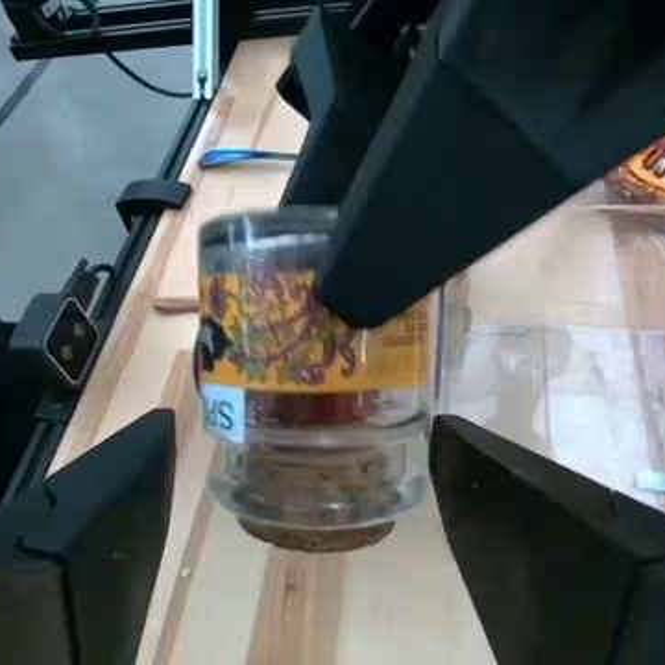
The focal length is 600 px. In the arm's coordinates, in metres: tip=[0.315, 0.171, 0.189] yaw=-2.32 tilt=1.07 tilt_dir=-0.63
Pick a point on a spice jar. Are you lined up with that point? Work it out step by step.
Spice jar: pixel (313, 385)
Going straight down, the gripper lands at: (307, 436)
Gap right in the image ≈ 0.003 m
Gap up in the image ≈ -0.005 m (measured in the arm's xy plane; from this camera angle, the point appears above the landing spot)
Image right, in the arm's axes = (cos(yaw), sin(yaw)) = (cos(-2.32), sin(-2.32)) = (-0.681, -0.732)
Image up, in the arm's axes = (-sin(yaw), cos(yaw)) = (0.732, -0.681)
Move = gap right * image right + gap up * image up = 0.003 * (-0.681, -0.732) + (-0.005) * (0.732, -0.681) = (-0.006, 0.001) m
New position = tip + move = (0.315, 0.171) + (-0.006, 0.001) = (0.309, 0.172) m
Distance to move = sqrt((-0.006)^2 + 0.001^2) = 0.006 m
Lined up (within 0.02 m)? 0.006 < 0.02, so yes
